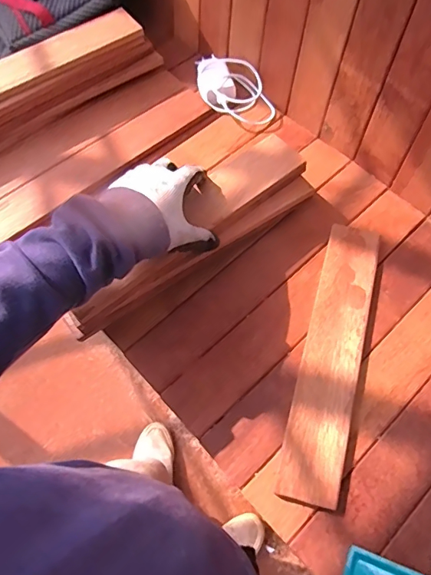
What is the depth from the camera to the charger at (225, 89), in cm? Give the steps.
Opposite edges: (196, 67), (275, 110)
Actual span parallel to the image plane ≈ 14.3 cm
Span in the image = √((275 − 196)² + (110 − 67)²) = 90 px
Focal length ≈ 450 px
Depth = focal length × actual span / span in the image = 450 × 14.3 / 90 = 71.5 cm
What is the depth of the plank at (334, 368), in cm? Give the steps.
Opposite edges: (359, 229), (303, 504)
Actual span parallel to the image plane ≈ 32.8 cm
Span in the image = √((359 − 303)² + (504 − 229)²) = 281 px
Depth = focal length × actual span / span in the image = 450 × 32.8 / 281 = 52.5 cm
